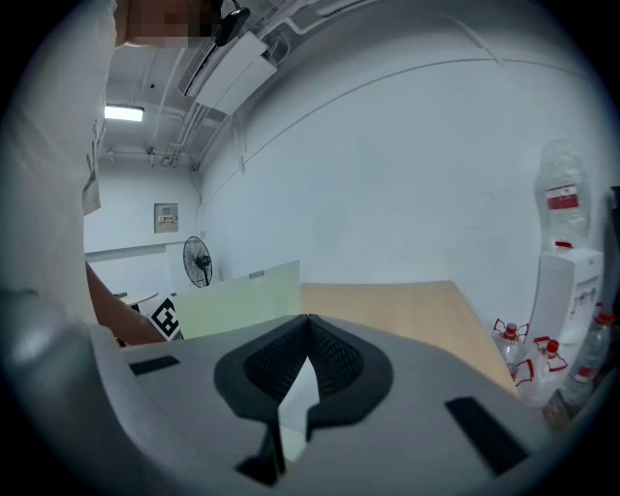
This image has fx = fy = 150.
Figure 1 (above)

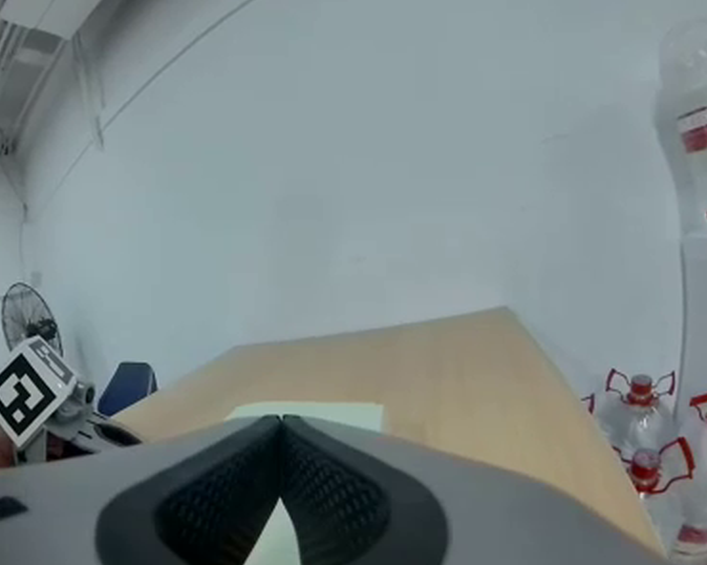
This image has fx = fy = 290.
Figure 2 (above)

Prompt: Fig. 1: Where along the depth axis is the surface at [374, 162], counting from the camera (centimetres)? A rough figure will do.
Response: The range from the camera to the surface at [374, 162] is 78 cm.

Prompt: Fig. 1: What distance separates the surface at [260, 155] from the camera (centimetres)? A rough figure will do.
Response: The photo places the surface at [260, 155] at a depth of 138 cm.

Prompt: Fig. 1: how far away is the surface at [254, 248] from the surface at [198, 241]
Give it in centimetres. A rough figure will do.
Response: The distance separating the surface at [198, 241] and the surface at [254, 248] is roughly 110 cm.

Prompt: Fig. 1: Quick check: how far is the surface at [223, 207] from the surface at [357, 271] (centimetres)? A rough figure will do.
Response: The 3D distance between the surface at [223, 207] and the surface at [357, 271] comes to 200 cm.

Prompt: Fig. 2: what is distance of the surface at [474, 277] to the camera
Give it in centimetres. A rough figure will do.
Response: The surface at [474, 277] lies at roughly 85 cm from the camera.

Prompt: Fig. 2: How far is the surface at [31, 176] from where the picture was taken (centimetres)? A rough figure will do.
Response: The distance between the lens and the surface at [31, 176] is 152 cm.

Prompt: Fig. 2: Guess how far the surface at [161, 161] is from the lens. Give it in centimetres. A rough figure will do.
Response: The camera's distance to the surface at [161, 161] comes out to 109 cm.

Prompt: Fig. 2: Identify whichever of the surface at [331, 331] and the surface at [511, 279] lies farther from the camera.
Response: Out of the surface at [331, 331] and the surface at [511, 279], the one further from the camera is the surface at [331, 331].

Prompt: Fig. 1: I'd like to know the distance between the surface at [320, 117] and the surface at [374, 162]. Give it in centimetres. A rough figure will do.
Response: The estimated distance from the surface at [374, 162] to the surface at [320, 117] is 62 cm.

